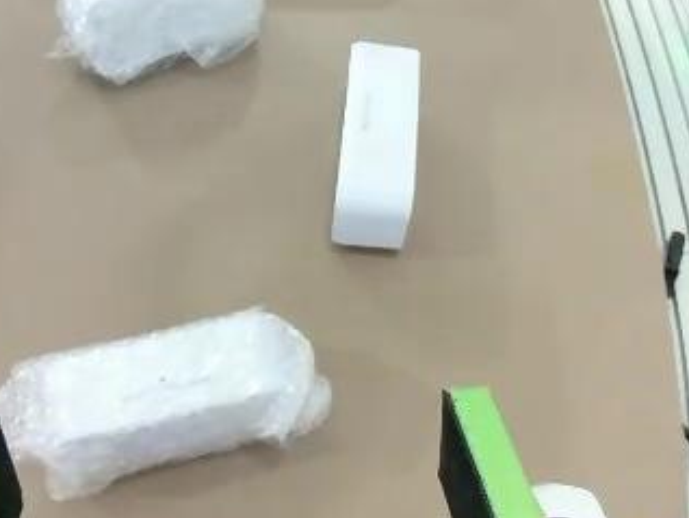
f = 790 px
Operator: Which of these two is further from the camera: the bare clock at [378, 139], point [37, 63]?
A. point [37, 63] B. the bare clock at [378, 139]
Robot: A. point [37, 63]
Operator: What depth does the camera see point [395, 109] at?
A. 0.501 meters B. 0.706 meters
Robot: A. 0.501 meters
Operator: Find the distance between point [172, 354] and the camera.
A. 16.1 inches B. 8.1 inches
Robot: A. 16.1 inches
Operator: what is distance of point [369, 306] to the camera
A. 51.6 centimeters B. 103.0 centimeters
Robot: A. 51.6 centimeters
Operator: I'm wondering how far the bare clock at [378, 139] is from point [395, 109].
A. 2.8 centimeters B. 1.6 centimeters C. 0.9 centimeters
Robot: A. 2.8 centimeters
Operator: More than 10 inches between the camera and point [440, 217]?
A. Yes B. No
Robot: A. Yes
